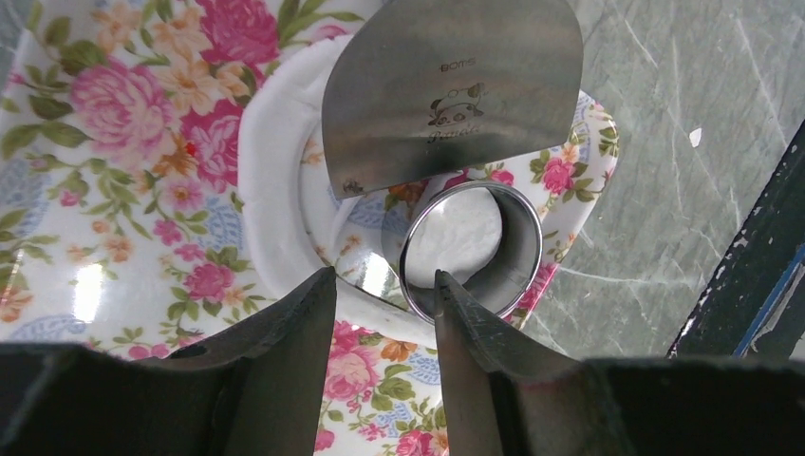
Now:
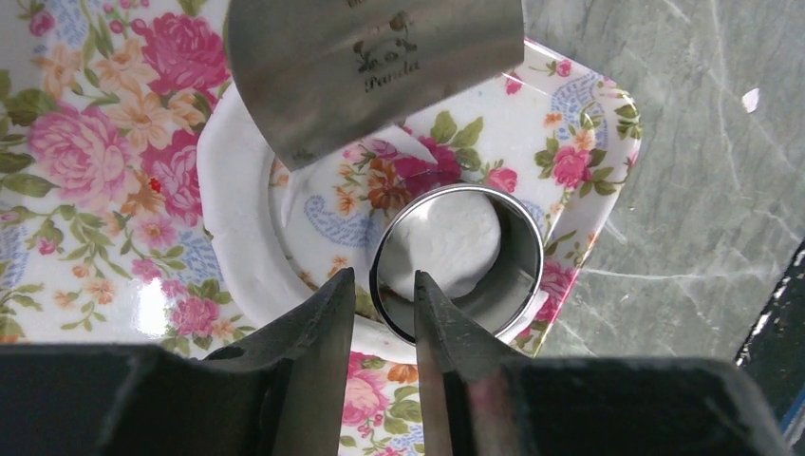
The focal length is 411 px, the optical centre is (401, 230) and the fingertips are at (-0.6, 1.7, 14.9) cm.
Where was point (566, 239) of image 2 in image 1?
[548, 238]
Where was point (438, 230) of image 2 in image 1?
[451, 222]
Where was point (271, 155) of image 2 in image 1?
[306, 134]
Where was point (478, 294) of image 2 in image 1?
[470, 288]
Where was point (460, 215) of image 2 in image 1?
[474, 211]
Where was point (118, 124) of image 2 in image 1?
[164, 86]
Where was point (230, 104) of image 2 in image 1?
[281, 81]
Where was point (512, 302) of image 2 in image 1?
[502, 296]
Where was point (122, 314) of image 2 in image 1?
[136, 274]
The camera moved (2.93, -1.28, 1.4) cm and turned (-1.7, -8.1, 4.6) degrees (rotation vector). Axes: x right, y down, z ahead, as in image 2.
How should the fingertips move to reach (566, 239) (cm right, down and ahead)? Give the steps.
In image 1: (548, 238)
Lens distortion: small
Without the rotation = (548, 238) rotated by (1.7, 8.1, -4.6) degrees = (617, 211)
Shift in x = 617 - 566 = 51 px
Pixels from centre = 617 - 401 = 216 px
Depth = (focal length * move right - pixels from centre * move ahead) / shift = (411 * 2.93 - 216 * 1.4) / 51 = (1204.23 - 302.4) / 51 = 901.83 / 51 = 17.7 cm
Right of the camera = (x - centre x) * depth / focal length = (566 - 401) * 17.7 / 411 = 7.1 cm
Down from the camera = (y - centre y) * depth / focal length = (239 - 230) * 17.7 / 411 = 0.4 cm
Offset = (right, down, depth) - fingertips = (7.1, 0.4, 17.7) - (-0.6, 1.7, 14.9) = (7.7, -1.3, 2.8) cm
Between the fingers? no
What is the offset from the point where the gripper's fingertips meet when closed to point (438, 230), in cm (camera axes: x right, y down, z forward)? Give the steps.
In image 1: (451, 222)
Lens distortion: small
Without the rotation = (451, 222) rotated by (1.7, 8.1, -4.6) degrees = (510, 203)
Shift in x = 510 - 438 = 72 px
Pixels from centre = 510 - 401 = 109 px
Depth = (focal length * move right - pixels from centre * move ahead) / shift = (411 * 2.93 - 109 * 1.4) / 72 = (1204.23 - 152.6) / 72 = 1051.63 / 72 = 14.6 cm
Right of the camera = (x - centre x) * depth / focal length = (438 - 401) * 14.6 / 411 = 1.3 cm
Down from the camera = (y - centre y) * depth / focal length = (230 - 230) * 14.6 / 411 = 0.0 cm
Offset = (right, down, depth) - fingertips = (1.3, 0.0, 14.6) - (-0.6, 1.7, 14.9) = (1.9, -1.7, -0.3) cm
Between the fingers? maybe
